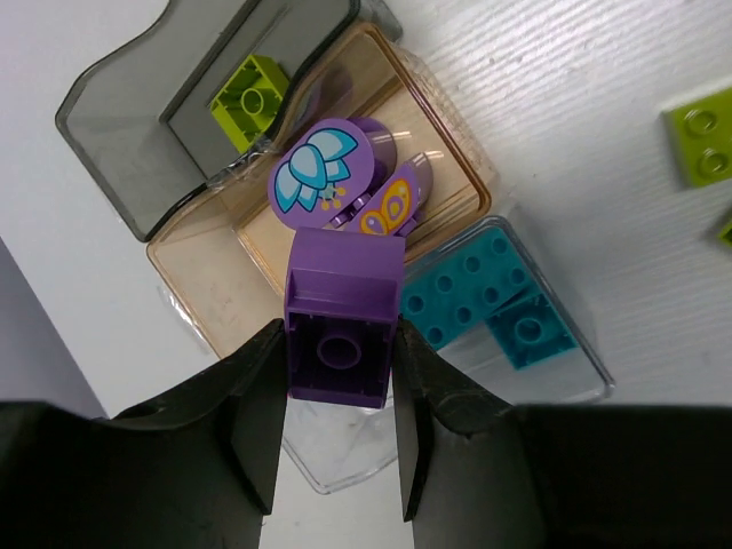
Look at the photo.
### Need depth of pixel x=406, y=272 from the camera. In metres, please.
0.19 m.

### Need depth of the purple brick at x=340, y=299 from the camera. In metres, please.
0.13 m.

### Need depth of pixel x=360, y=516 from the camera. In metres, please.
0.33 m.

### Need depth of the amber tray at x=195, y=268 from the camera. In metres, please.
0.25 m.

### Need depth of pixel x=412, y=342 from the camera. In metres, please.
0.12 m.

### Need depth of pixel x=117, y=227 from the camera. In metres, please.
0.33 m.

